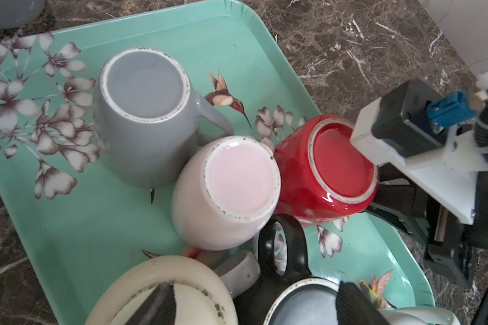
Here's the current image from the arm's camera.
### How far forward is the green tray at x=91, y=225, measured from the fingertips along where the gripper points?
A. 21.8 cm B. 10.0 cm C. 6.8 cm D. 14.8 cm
B.

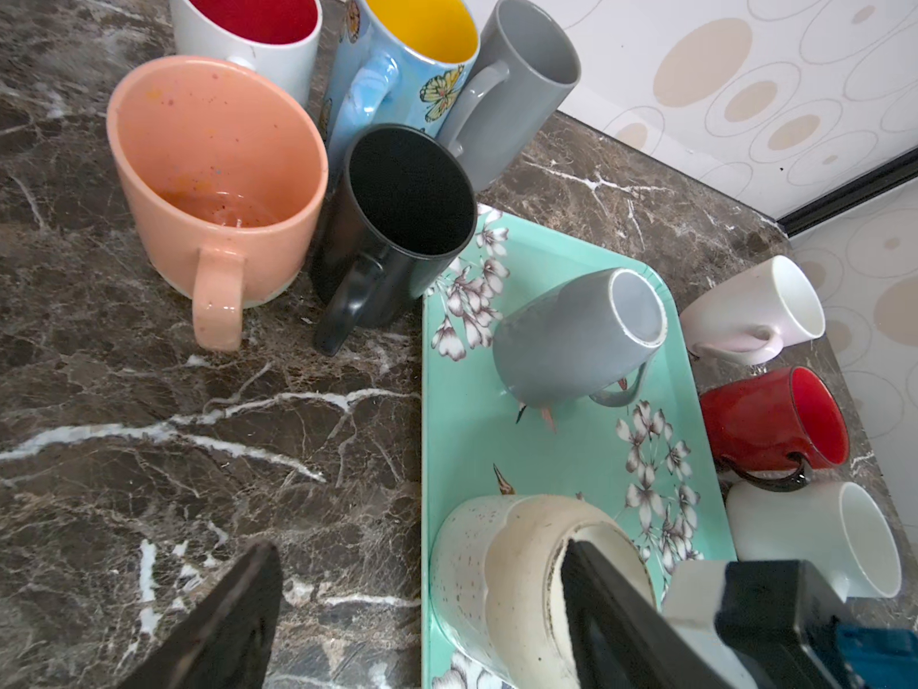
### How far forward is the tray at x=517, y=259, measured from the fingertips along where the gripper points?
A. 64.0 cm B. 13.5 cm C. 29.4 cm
C.

